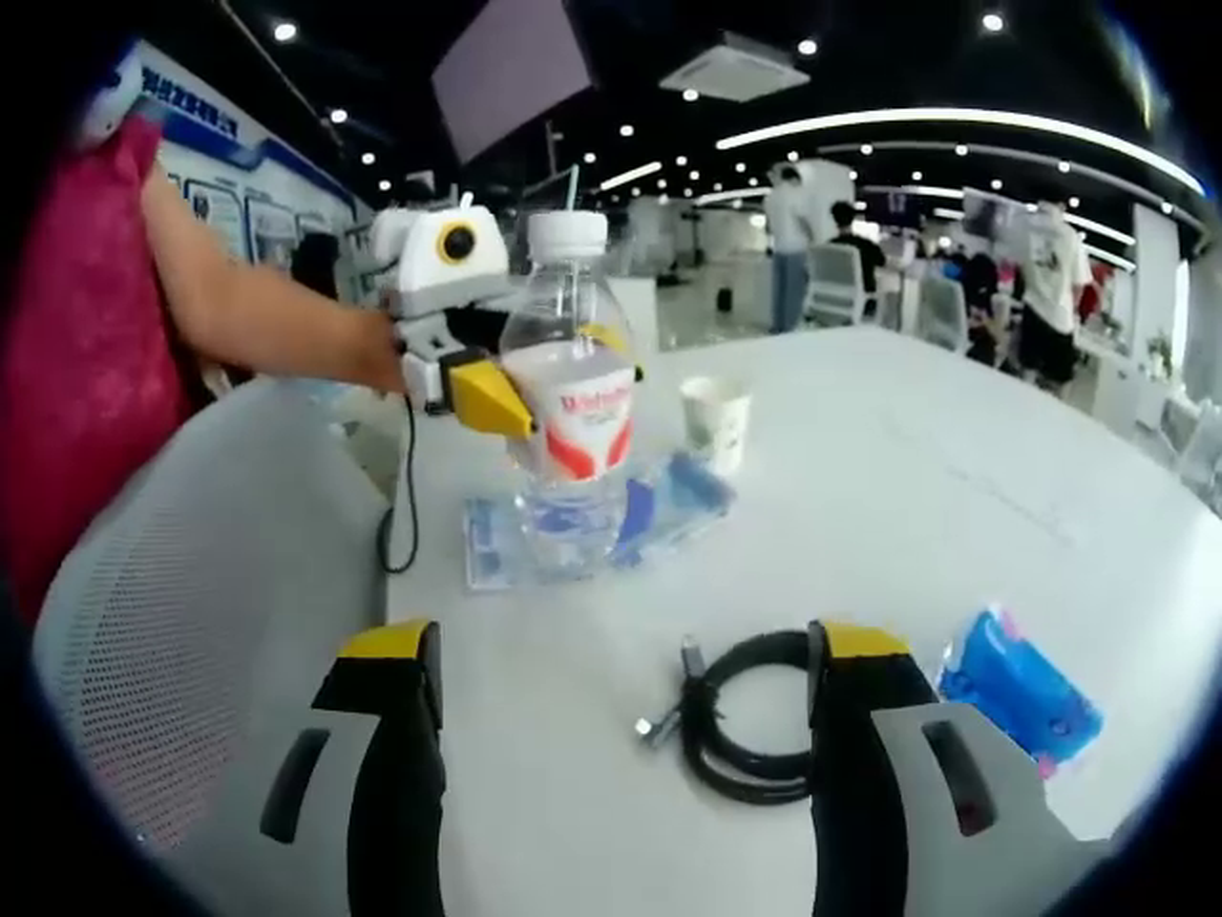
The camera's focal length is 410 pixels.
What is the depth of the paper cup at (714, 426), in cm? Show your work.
Actual size ≈ 5.8 cm
Opposite edges: (686, 426), (747, 426)
Size in pixels = 747 - 686 = 61 px
Distance = focal length · actual size / size in pixels = 410 · 5.8 / 61 = 39.0 cm
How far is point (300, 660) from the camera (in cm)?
15.6
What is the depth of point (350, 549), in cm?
27.3
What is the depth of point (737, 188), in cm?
438.9
